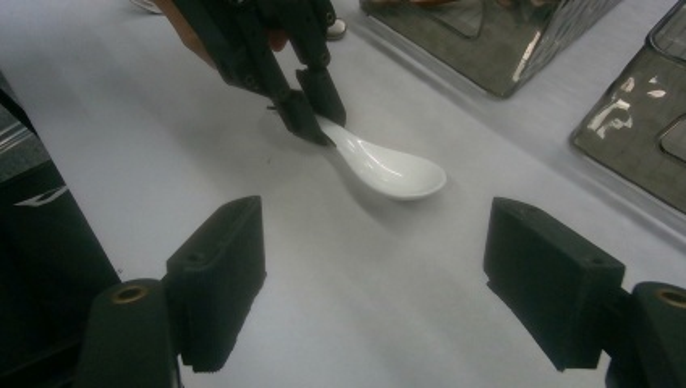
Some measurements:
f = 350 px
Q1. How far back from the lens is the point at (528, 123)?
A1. around 9.3 inches

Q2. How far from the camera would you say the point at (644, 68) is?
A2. around 6.5 inches

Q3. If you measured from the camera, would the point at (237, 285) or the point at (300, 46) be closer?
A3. the point at (237, 285)

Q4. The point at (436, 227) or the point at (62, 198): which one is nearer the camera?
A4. the point at (436, 227)

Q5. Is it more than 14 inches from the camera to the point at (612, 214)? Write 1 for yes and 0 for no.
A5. 0

